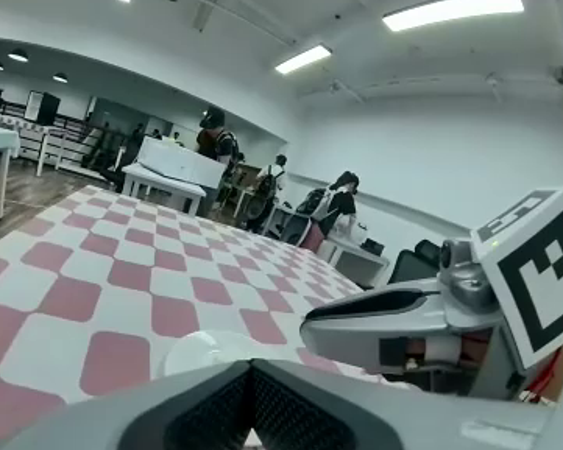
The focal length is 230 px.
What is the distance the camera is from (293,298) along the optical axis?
20.34 inches

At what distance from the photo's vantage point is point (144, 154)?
1649mm

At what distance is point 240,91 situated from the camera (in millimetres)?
4326

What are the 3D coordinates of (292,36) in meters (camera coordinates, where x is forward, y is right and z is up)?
(3.283, 0.263, 2.992)

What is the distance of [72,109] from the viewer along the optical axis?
3.738m

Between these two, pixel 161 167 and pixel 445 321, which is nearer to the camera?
pixel 445 321

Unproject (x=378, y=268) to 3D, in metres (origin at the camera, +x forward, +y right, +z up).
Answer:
(2.988, 1.266, -0.548)

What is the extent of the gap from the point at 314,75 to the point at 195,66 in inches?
85.20

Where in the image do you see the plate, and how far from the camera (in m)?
[192, 354], 0.221 m

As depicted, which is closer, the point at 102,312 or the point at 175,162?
the point at 102,312

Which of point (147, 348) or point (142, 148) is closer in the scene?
point (147, 348)

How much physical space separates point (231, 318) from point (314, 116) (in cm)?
522.8

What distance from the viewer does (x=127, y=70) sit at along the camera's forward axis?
10.799 feet

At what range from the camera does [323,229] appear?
2.561m

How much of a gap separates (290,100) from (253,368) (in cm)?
549.6

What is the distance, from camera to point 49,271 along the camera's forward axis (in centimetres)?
21.9

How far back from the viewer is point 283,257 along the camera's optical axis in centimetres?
81.6

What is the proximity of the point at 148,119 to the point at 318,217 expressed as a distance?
4.666 m
